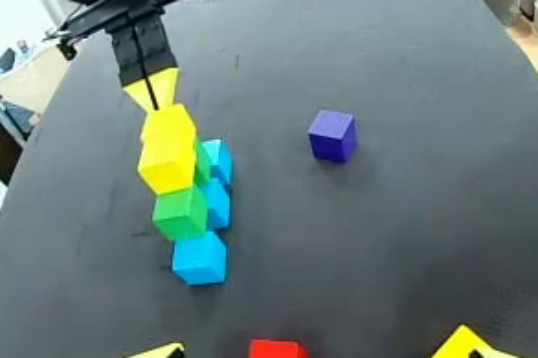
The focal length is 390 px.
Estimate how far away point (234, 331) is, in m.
0.263
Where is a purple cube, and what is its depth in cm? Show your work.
Pixel: (333, 129)
Opposite edges: (329, 160), (337, 113)
Span in pixels = √((337 − 329)² + (160 − 113)²) = 48 px
Actual span ≈ 4.1 cm
Distance from the camera = focal length × actual span / span in pixels = 390 × 4.1 / 48 = 33.3 cm
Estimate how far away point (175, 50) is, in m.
0.493
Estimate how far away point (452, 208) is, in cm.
29.3
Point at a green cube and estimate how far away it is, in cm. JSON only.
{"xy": [182, 212], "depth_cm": 25.1}
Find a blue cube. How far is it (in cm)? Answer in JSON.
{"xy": [199, 257], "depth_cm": 26.5}
